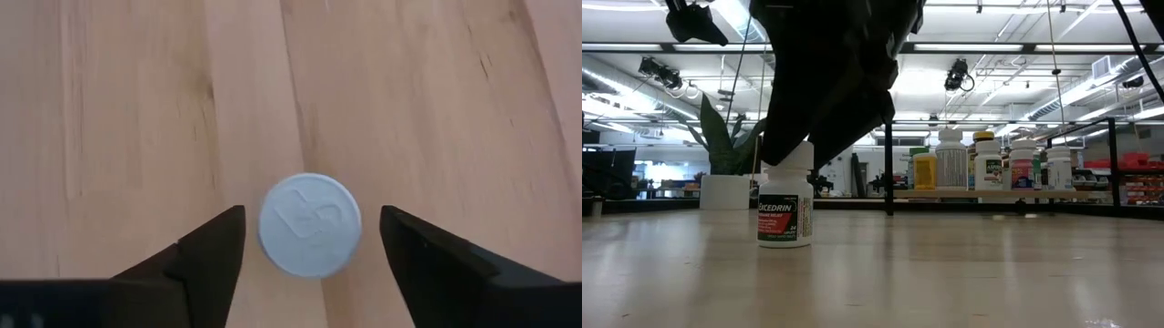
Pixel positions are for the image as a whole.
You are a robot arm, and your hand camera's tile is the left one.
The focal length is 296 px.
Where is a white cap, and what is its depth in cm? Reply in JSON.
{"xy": [309, 226], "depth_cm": 9.2}
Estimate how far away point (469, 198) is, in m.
0.155
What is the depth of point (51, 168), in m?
0.172
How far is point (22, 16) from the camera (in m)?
0.187
